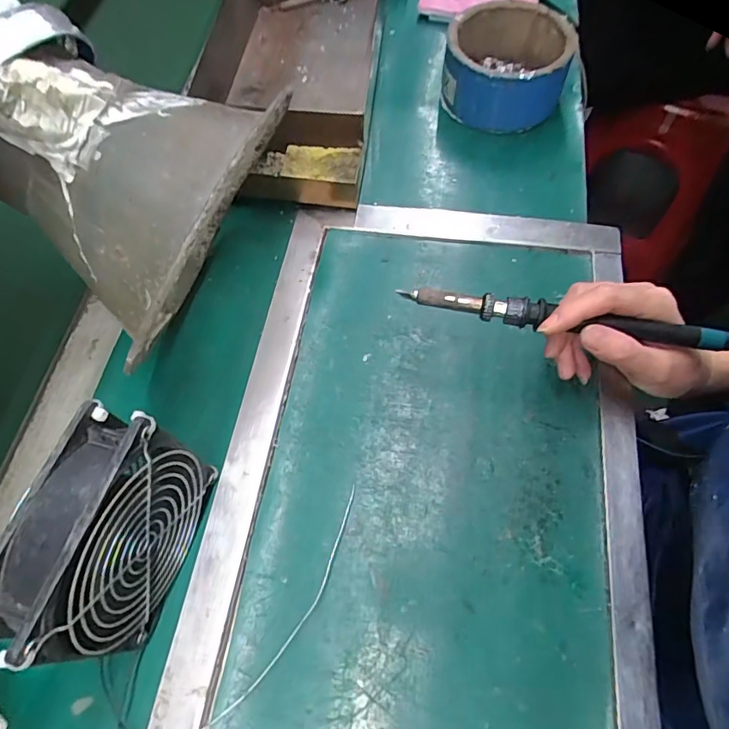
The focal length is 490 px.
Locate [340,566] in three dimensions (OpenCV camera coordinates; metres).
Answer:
(-0.016, 0.138, 0.336)

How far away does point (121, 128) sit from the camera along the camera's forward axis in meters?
0.270

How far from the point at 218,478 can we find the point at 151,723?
148mm

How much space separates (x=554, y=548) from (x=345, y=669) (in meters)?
0.158

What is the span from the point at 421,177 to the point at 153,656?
45.1 cm

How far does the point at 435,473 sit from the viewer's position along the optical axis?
0.361 m

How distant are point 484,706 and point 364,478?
0.156m

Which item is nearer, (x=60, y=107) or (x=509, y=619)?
(x=60, y=107)

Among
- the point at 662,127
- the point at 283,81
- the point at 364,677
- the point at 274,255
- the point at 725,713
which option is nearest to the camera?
the point at 725,713

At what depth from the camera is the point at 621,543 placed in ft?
1.077

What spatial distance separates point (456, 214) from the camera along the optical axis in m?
0.459

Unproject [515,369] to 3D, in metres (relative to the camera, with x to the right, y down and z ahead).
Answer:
(0.121, 0.004, 0.394)

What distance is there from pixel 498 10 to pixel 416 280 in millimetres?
313

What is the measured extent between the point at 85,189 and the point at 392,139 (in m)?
0.361

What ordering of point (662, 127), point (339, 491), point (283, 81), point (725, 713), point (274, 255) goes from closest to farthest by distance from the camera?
point (725, 713) < point (339, 491) < point (274, 255) < point (283, 81) < point (662, 127)

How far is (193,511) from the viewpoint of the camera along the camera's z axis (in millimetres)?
326

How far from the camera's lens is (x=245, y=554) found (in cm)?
33.8

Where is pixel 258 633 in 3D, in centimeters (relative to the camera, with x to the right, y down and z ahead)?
(-6.8, 17.4, 31.9)

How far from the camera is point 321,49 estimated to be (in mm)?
566

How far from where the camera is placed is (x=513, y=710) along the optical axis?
0.966 ft

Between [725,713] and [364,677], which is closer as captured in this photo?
[725,713]

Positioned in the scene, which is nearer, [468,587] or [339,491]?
[468,587]

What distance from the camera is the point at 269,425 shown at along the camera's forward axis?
0.380 meters
